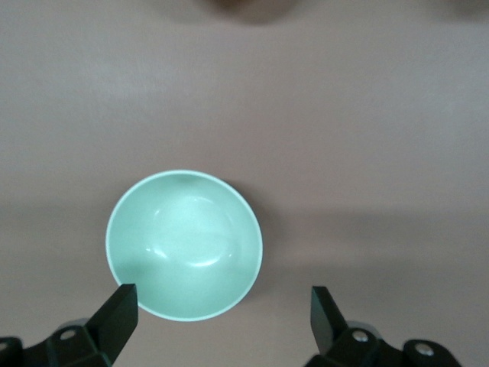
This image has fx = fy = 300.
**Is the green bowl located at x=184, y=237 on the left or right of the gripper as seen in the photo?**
Left.

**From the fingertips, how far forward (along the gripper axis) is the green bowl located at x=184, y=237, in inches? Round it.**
6 inches.

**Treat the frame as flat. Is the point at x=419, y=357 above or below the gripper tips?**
Below.

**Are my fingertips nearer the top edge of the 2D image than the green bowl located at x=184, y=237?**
No.

